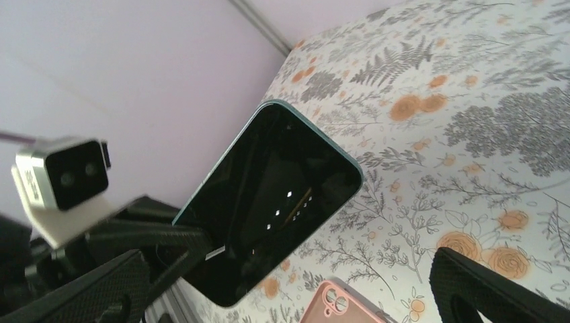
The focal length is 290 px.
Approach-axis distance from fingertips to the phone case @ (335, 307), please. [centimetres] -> 16.2 centimeters
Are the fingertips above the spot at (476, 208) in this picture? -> No
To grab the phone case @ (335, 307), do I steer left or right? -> Right
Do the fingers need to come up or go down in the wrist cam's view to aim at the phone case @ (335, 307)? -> Down
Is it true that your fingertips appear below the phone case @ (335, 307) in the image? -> No
